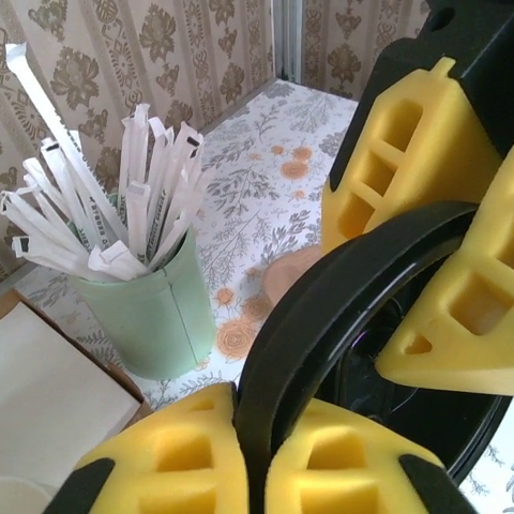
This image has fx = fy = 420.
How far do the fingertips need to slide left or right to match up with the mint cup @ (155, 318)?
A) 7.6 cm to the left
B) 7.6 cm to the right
A
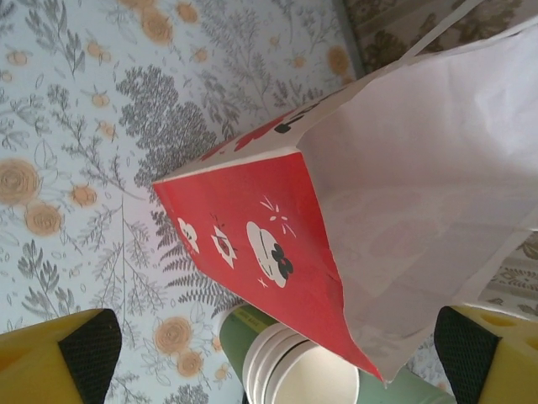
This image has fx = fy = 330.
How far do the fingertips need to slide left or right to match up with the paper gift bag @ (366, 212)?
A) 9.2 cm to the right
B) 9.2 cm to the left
A
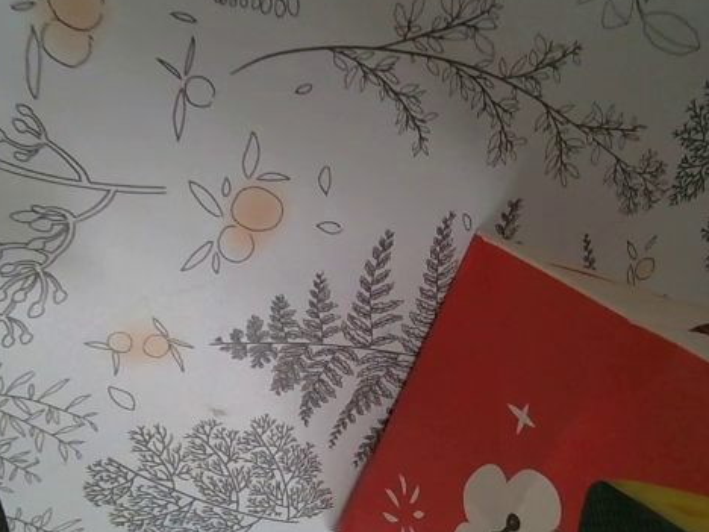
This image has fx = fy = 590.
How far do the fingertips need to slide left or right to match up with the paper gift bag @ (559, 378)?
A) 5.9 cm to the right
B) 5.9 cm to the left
A
